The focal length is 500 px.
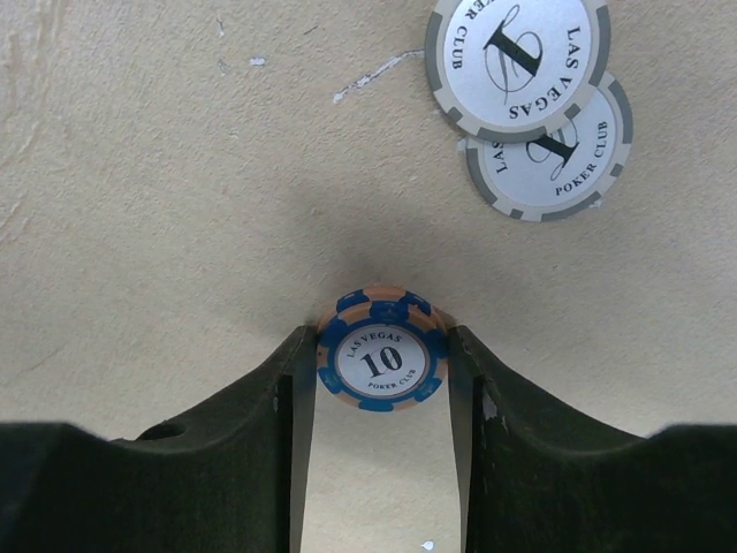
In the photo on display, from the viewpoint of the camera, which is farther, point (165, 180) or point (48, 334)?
point (48, 334)

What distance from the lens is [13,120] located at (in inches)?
4.92

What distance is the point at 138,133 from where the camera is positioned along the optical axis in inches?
4.92

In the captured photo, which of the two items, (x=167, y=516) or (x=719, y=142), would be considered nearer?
(x=167, y=516)

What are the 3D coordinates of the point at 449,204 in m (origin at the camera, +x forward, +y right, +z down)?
(0.131, 0.021, -0.019)

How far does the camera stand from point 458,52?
109 millimetres

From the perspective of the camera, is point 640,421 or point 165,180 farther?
point 640,421

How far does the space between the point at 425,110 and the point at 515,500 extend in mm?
89

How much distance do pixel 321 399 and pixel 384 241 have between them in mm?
60

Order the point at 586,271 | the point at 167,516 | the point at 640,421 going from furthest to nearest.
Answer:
the point at 640,421 > the point at 586,271 > the point at 167,516

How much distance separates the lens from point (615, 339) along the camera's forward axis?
149 millimetres

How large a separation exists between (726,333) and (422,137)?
4.38 inches

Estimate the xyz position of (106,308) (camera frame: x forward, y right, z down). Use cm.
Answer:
(15.1, -7.8, 0.9)

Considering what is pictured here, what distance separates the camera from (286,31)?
113 millimetres

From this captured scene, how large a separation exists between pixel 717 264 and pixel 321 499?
15.5 cm

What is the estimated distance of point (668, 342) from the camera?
149mm

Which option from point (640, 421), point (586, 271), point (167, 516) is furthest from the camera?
point (640, 421)

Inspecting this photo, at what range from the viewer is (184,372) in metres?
0.162

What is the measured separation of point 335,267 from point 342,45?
5.7cm

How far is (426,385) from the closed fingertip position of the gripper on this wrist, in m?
0.020

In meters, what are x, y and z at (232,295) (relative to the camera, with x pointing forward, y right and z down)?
(0.147, -0.039, 0.006)

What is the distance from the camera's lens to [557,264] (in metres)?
0.138

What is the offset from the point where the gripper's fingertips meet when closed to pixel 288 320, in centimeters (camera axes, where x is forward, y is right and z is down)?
(0.1, -2.8, -0.4)

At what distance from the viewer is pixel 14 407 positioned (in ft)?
0.564

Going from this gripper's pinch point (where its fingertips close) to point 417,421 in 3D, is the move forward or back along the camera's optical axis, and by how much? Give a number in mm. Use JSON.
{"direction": "forward", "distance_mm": 18}

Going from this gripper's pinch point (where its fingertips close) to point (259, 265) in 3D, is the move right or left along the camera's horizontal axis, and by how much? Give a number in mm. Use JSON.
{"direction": "left", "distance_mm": 35}

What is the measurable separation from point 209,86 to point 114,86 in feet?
0.073
